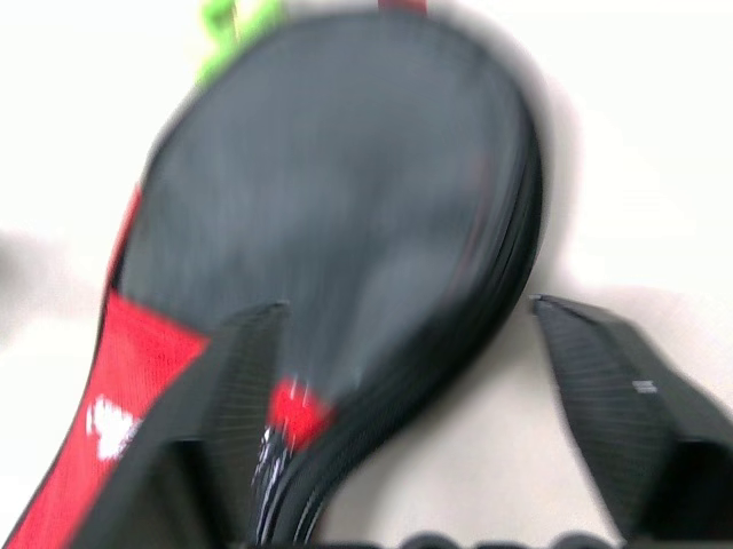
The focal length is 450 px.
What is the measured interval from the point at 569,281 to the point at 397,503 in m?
0.085

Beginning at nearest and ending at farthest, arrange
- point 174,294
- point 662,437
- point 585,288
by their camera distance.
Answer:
1. point 662,437
2. point 585,288
3. point 174,294

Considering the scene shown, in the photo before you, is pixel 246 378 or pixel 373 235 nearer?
pixel 246 378

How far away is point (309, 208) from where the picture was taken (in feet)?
0.541

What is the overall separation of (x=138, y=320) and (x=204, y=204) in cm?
5.6

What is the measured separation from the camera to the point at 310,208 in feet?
0.540

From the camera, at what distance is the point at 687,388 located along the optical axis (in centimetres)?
6.6

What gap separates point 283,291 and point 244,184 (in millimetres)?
59

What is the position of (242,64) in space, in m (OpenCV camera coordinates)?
(-0.058, -0.098, 0.208)

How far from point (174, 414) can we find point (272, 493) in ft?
0.237

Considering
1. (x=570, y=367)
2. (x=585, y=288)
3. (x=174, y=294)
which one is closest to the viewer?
(x=570, y=367)

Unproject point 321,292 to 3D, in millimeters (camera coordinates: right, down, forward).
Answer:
(-15, 6, 145)

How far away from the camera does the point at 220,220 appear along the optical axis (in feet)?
0.610

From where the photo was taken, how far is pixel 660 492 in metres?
0.064

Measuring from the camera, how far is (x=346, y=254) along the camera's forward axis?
0.152 meters

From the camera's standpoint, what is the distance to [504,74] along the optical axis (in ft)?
0.475

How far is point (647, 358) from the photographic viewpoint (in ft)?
0.234

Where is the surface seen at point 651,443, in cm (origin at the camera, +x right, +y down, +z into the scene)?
(4.1, 2.4, 6.5)

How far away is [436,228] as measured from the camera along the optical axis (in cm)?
13.8

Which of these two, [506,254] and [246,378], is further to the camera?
[506,254]

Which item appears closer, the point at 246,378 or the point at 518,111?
the point at 246,378

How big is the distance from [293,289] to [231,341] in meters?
0.069

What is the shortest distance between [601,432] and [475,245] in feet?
0.216
